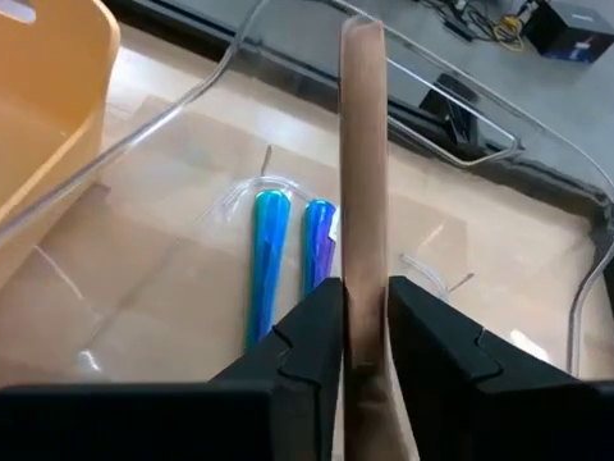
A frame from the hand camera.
farther item, the spot at <438, 97> vs the thin brownish strip-like utensil located at <362, 154>: The spot at <438, 97>
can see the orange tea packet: No
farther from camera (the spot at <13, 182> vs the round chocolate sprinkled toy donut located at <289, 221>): Not in this picture
